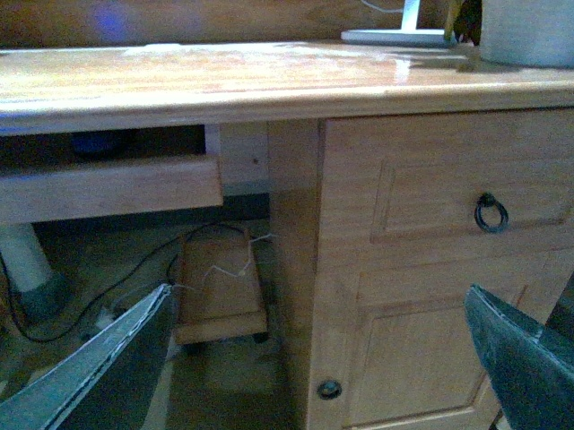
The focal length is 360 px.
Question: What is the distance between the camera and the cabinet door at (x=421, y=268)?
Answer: 0.455 m

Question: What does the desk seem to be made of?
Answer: Light brown wood

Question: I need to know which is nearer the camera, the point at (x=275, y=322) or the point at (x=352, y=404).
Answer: the point at (x=352, y=404)

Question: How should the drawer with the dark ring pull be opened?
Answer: Grip the ring and pull it straight out gently.

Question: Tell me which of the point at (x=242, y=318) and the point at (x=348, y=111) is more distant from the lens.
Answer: the point at (x=242, y=318)

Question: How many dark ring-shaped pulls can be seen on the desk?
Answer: There is one dark ring-shaped pull.

